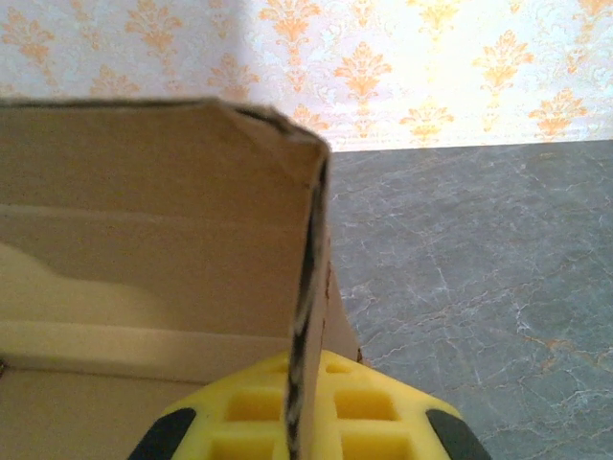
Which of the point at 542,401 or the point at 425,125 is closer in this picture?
the point at 542,401

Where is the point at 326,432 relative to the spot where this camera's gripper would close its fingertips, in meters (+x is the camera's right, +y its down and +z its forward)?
(0.002, -0.003, -0.036)

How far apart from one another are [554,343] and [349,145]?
29.7cm

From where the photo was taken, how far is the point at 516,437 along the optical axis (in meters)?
0.22

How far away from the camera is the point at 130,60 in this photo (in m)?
0.41

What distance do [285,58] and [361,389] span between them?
0.39m

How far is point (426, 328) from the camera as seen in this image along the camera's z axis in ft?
0.91

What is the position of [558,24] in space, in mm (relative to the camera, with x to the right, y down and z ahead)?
(238, -194, 356)

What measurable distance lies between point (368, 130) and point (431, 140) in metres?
0.08

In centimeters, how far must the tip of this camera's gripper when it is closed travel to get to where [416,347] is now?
19.5

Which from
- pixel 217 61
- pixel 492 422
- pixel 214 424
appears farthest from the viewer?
pixel 217 61

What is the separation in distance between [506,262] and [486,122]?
0.624ft

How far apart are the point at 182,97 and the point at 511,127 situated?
1.253 ft

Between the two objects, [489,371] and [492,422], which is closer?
[492,422]

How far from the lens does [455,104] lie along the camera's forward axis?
0.42 metres

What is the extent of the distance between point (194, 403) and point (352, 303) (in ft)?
0.79

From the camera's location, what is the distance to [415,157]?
43.8 centimetres

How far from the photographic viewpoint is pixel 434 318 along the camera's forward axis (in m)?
0.28

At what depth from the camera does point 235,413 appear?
7.0 cm

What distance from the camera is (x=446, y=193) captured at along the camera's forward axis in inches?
15.23

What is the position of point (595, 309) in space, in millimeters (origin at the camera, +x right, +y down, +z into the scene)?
(210, 61, 274)

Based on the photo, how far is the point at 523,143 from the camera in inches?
17.27

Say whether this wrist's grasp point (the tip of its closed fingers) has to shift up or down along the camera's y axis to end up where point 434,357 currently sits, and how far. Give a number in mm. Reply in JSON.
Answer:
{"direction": "down", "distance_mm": 56}

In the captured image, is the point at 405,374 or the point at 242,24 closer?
the point at 405,374

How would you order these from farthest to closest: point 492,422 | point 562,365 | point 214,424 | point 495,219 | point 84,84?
point 84,84 > point 495,219 > point 562,365 > point 492,422 > point 214,424

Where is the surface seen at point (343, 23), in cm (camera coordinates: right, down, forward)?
(3.3, -20.1, 36.8)

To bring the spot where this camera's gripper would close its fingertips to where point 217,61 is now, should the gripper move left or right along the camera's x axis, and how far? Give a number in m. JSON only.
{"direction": "left", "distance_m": 0.100}
